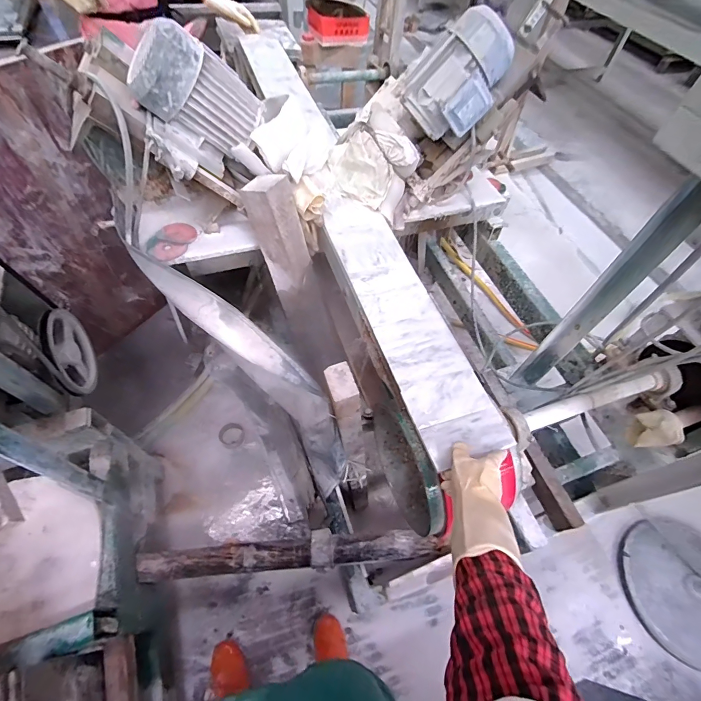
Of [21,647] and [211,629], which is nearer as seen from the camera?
[21,647]

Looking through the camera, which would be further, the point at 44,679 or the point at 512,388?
the point at 512,388

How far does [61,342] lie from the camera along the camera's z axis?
0.873 meters

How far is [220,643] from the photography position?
3.462ft

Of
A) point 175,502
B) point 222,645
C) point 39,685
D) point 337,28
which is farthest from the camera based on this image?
point 337,28

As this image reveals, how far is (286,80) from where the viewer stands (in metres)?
1.294

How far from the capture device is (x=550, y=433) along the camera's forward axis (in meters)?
1.288

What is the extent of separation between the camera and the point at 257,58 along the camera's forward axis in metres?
1.381

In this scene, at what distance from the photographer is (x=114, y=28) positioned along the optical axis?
1363 mm

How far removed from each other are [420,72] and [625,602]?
62.62 inches

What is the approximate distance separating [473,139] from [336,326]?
0.598m

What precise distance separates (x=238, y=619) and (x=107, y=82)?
135.3cm

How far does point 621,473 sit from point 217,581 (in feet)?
3.999

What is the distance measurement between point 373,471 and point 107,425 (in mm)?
850

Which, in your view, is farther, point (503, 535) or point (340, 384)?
point (340, 384)

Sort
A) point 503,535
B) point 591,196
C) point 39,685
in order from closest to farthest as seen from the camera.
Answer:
point 503,535 → point 39,685 → point 591,196

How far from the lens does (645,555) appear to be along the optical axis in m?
1.212

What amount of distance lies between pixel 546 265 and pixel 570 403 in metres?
1.460

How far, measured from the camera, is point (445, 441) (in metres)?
0.616

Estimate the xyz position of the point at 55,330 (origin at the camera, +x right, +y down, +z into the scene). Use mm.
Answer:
(-677, -46, 857)

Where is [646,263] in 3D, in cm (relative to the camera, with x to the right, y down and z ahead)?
(56.9, -16.7, 71.6)

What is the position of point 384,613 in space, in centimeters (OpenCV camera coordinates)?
(10.2, 79.6, 112.7)

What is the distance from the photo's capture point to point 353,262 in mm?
831
